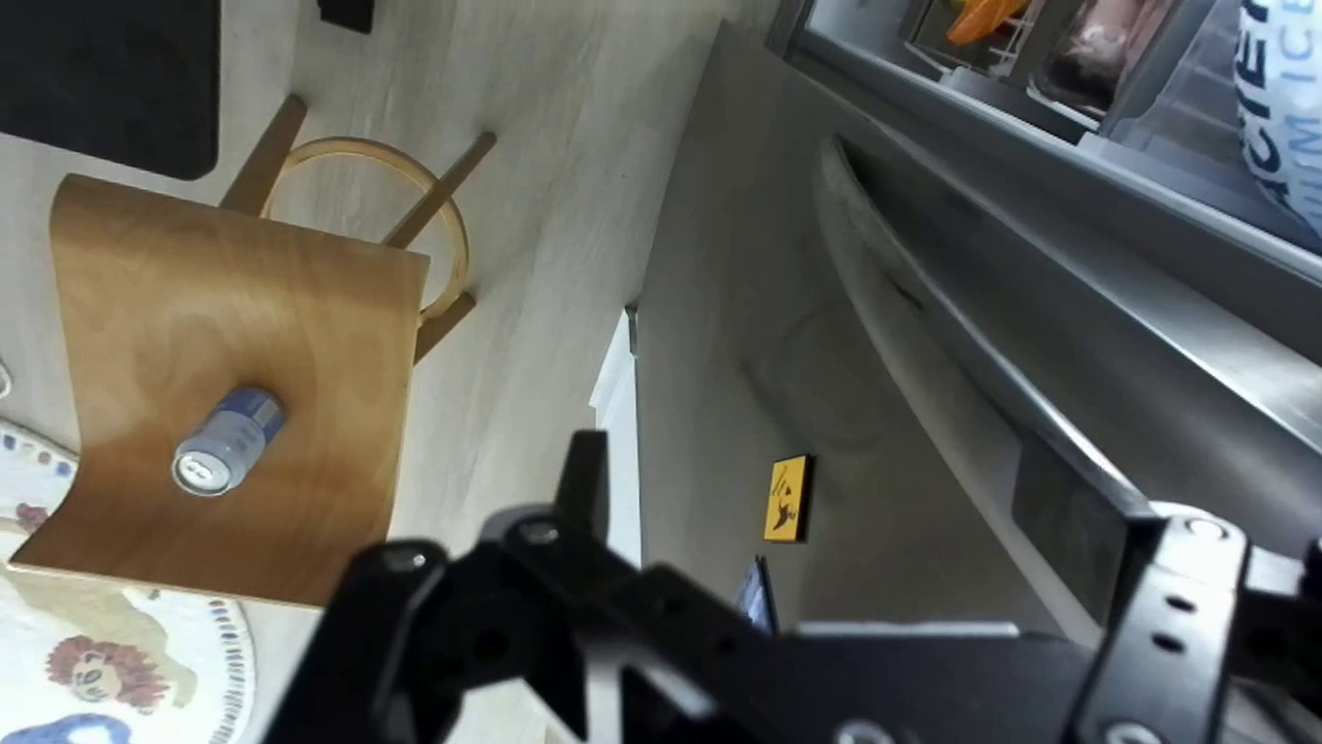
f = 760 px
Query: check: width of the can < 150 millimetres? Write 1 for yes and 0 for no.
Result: 1
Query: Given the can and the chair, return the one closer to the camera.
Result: The can
